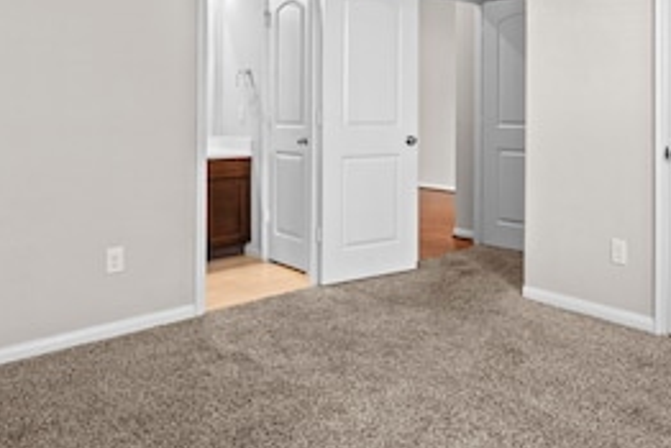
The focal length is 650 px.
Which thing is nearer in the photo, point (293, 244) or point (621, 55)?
point (621, 55)

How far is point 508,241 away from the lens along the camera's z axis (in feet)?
17.2

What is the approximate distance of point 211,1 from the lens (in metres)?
6.19

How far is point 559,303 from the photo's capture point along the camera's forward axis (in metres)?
3.73

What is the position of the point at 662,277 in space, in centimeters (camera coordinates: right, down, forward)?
(166, 27, 316)

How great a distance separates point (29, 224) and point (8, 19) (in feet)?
3.08

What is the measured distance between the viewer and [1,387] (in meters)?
3.04

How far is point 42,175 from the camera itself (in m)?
3.33

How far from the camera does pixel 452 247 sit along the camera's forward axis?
216 inches

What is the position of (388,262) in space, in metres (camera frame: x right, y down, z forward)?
(0.40, 0.23, 4.64)

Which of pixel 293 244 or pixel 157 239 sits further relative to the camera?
pixel 293 244

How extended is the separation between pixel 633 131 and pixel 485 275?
1587mm

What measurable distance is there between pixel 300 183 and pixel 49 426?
7.70 ft

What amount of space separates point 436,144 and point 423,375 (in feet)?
20.7

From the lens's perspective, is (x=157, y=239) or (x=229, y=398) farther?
(x=157, y=239)

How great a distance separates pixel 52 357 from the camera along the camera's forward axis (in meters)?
3.38

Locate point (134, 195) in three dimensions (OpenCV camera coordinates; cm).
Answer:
(-99, -18, 361)

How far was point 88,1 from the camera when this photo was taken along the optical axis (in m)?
3.30

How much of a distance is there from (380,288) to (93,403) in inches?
74.7

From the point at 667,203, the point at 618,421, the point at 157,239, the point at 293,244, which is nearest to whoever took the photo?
the point at 618,421

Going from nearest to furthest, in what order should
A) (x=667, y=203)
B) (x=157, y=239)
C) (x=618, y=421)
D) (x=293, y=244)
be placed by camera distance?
(x=618, y=421)
(x=667, y=203)
(x=157, y=239)
(x=293, y=244)

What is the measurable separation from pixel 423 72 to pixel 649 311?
5.99 meters

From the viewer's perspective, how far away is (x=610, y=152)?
3349 millimetres
